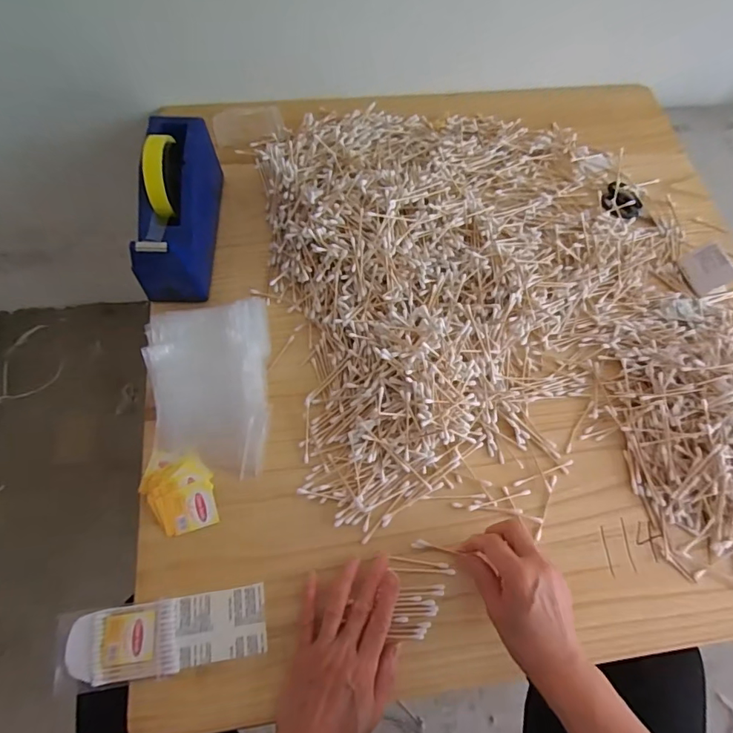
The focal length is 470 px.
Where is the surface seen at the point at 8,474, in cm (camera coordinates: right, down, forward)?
(-69.5, 20.9, 90.7)

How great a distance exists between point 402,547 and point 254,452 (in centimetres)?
17.9

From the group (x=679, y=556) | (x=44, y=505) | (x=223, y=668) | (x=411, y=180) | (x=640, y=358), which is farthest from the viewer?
(x=44, y=505)

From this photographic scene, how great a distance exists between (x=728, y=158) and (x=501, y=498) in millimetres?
717

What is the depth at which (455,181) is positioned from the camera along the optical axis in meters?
0.62

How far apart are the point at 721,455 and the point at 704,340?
0.457ft

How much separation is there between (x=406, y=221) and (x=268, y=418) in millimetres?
284

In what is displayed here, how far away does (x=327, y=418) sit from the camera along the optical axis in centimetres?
50.9

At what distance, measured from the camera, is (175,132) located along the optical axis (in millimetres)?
538

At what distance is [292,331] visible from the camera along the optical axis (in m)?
0.55

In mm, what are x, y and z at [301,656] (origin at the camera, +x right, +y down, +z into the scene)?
(-58, 257, 414)

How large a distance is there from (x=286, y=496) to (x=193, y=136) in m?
0.41

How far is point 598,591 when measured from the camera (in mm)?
454

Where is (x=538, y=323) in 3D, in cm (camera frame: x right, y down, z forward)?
(20.0, -5.0, 54.4)

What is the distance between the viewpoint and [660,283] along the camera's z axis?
1.955 ft

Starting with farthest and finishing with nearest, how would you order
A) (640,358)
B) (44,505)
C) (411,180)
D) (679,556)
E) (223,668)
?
(44,505) > (411,180) > (640,358) > (679,556) > (223,668)

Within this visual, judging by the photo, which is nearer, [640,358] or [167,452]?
[167,452]

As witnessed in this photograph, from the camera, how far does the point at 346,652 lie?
403 millimetres

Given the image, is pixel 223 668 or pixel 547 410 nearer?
pixel 223 668

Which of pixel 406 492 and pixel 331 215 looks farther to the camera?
pixel 331 215

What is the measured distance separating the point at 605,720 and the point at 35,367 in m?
1.09

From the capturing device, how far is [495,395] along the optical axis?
512mm

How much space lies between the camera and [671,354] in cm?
53.1
